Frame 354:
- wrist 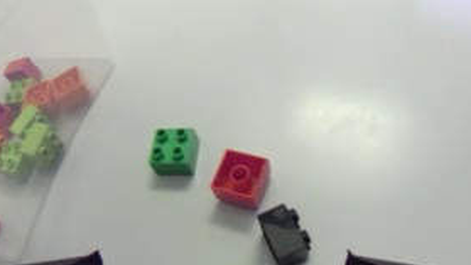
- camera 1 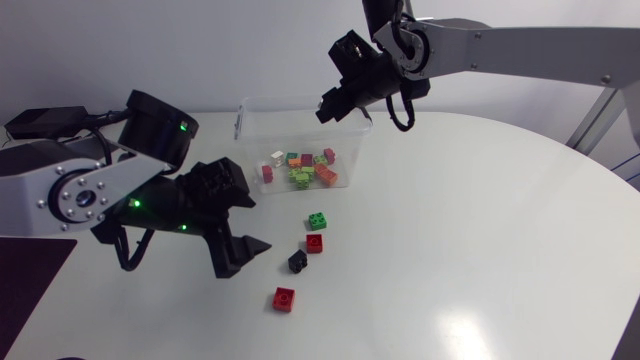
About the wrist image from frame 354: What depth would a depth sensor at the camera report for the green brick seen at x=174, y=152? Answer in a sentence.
From the lens, the green brick seen at x=174, y=152 is about 28.3 cm away.

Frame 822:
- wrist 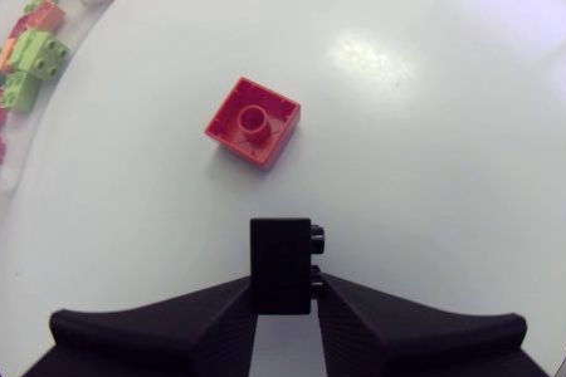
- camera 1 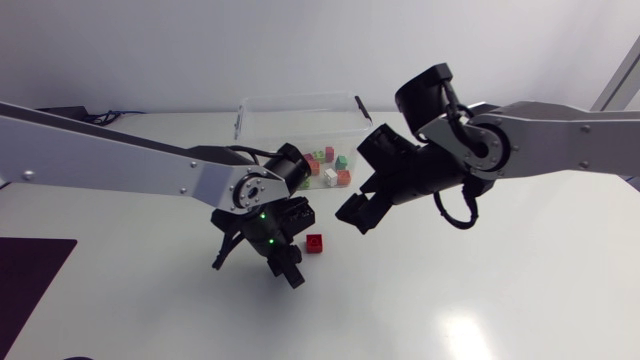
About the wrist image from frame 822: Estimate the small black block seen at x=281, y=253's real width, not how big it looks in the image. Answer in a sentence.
The estimated width of the small black block seen at x=281, y=253 is 2.0 cm.

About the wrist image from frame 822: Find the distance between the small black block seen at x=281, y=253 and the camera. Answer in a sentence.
The range from the camera to the small black block seen at x=281, y=253 is 9.5 cm.

